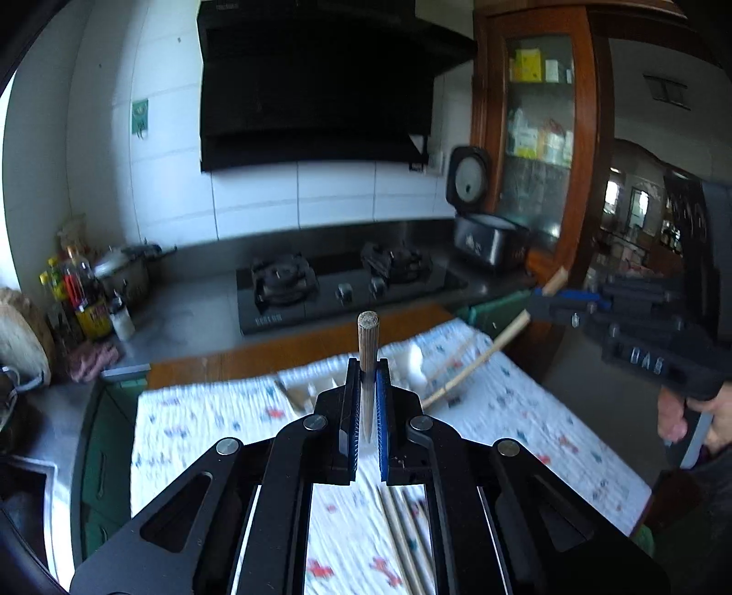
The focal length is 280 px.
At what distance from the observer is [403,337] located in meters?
0.665

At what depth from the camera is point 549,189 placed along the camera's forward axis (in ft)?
3.191

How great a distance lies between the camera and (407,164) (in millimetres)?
1143

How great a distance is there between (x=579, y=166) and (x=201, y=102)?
1.337 metres

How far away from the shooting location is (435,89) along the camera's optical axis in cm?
100.8

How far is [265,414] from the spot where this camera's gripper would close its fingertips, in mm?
395

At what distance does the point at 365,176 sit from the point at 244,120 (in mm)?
544

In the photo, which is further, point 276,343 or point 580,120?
point 580,120

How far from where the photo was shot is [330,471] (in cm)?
6.4

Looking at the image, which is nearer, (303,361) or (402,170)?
(303,361)

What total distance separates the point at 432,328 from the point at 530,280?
637 millimetres

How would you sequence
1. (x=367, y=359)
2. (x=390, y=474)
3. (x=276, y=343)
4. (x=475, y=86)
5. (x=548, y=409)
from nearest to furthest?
1. (x=390, y=474)
2. (x=367, y=359)
3. (x=548, y=409)
4. (x=276, y=343)
5. (x=475, y=86)

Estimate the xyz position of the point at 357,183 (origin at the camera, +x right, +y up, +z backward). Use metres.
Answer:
(-0.048, 0.460, -1.097)

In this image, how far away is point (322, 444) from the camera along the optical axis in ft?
0.236

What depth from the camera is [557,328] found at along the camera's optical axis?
109.9 cm

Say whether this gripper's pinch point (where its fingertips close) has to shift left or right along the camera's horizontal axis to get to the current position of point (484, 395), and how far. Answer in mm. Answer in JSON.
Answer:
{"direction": "right", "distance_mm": 223}

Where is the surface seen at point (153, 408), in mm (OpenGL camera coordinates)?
(-422, -220, -397)

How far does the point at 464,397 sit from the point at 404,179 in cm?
98.5

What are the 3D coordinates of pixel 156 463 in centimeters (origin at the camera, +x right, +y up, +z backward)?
(-35.1, -27.6, -30.1)

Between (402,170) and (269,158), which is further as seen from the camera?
(402,170)

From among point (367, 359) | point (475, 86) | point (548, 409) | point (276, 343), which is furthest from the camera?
point (475, 86)

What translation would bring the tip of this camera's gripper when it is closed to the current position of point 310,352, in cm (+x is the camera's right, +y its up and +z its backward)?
(-12.9, -8.9, -47.0)

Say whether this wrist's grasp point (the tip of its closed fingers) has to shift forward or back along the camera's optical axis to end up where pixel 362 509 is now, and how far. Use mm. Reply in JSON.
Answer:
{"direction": "forward", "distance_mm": 170}

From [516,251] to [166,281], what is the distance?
1.395 metres

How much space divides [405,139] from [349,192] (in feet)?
1.064

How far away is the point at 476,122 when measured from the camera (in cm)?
113.6

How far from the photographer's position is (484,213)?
1.230 metres
